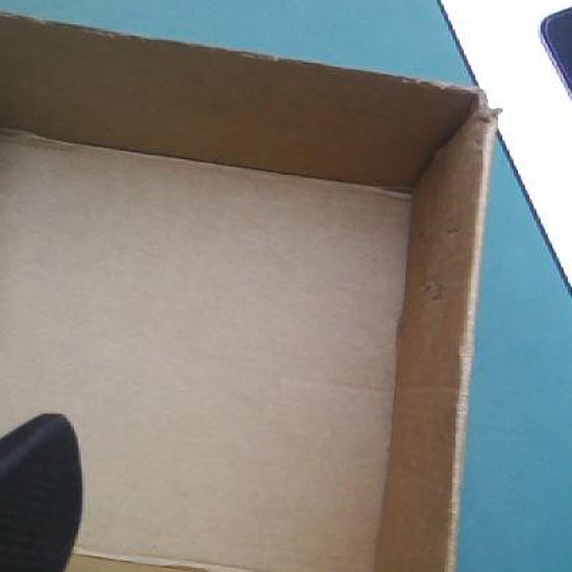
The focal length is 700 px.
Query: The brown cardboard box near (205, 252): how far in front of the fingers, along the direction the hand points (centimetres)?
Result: Around 22 cm.
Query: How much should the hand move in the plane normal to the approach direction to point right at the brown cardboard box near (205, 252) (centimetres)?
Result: Left: 6 cm, down: 3 cm.
